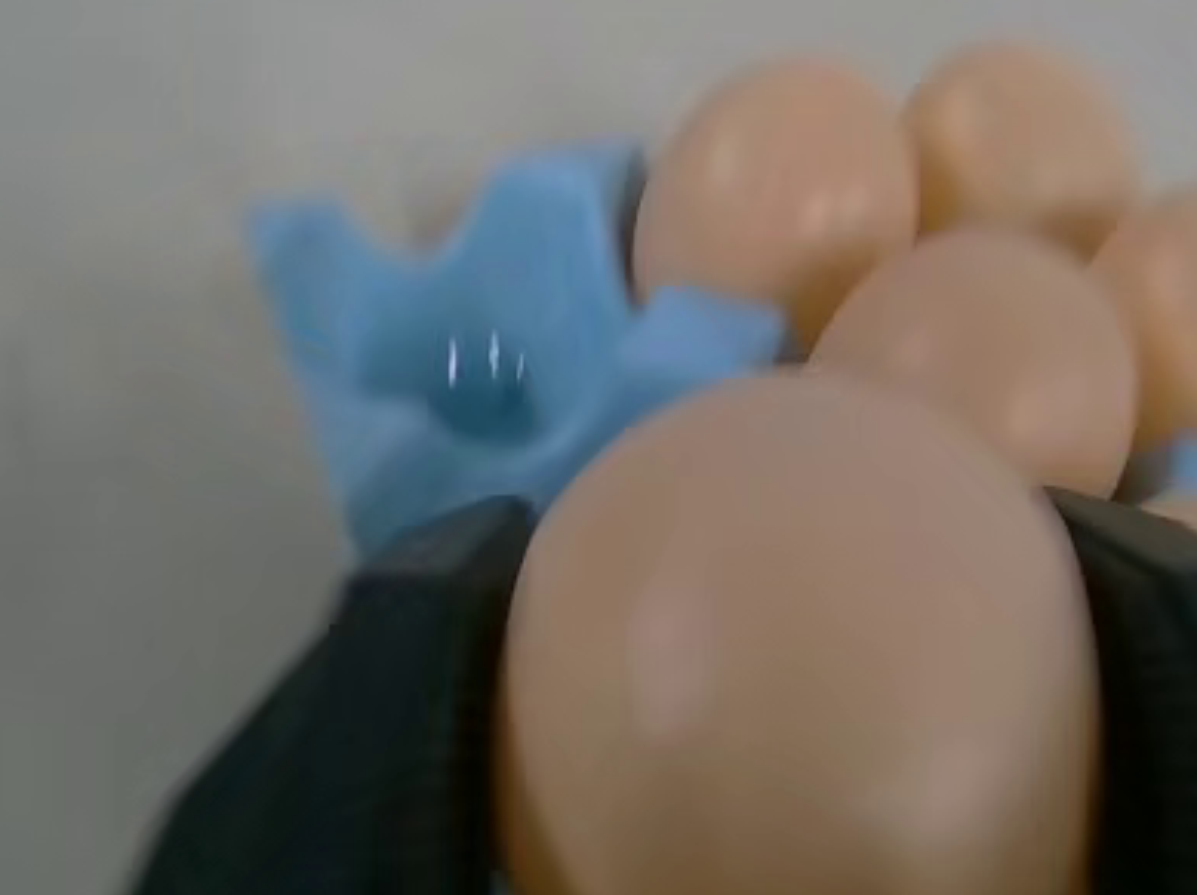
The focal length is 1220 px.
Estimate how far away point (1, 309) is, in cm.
18.7
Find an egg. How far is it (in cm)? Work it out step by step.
Pixel: (986, 324)
Edge pixels: (875, 274), (1133, 411)
Apparent span = sqrt((1133 - 875)**2 + (411 - 274)**2) = 292 px
True span ~ 3.5 cm
Distance = focal length * true span / apparent span = 1220 * 3.5 / 292 = 14.6 cm
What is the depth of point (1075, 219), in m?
0.18
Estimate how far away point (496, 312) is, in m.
0.18
